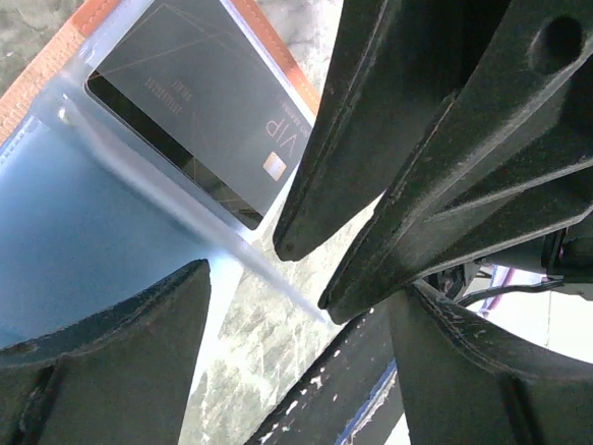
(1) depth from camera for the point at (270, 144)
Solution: Estimated at 18.0 cm.
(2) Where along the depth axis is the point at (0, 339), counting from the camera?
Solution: About 11.8 cm.
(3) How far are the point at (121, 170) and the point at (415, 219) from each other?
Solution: Best guess: 9.3 cm.
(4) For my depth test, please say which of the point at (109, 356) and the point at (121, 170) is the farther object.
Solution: The point at (121, 170) sits farther back.
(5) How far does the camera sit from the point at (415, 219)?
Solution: Depth: 9.8 cm.
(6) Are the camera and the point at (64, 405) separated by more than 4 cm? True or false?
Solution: True.
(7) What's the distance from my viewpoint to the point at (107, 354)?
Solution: Maybe 7.7 cm.
